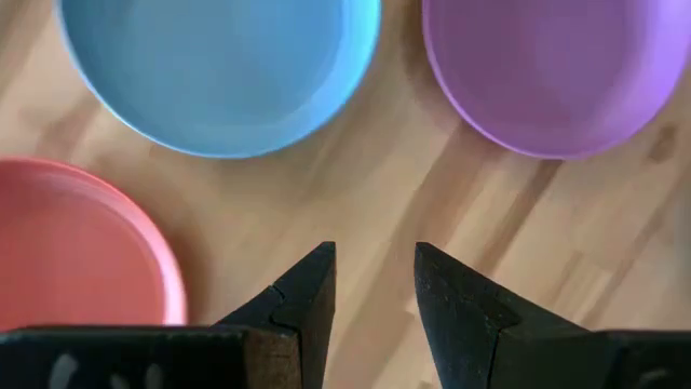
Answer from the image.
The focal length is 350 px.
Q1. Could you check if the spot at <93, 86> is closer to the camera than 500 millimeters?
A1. Yes

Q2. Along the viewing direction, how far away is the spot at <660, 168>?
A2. 282 millimeters

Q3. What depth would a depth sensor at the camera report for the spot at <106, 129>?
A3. 247 millimeters

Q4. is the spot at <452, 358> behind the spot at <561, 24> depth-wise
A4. No

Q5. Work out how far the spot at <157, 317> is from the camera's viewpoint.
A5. 254 millimeters

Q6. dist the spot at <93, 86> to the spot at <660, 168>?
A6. 420 millimeters

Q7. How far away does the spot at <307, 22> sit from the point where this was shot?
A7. 247 millimeters

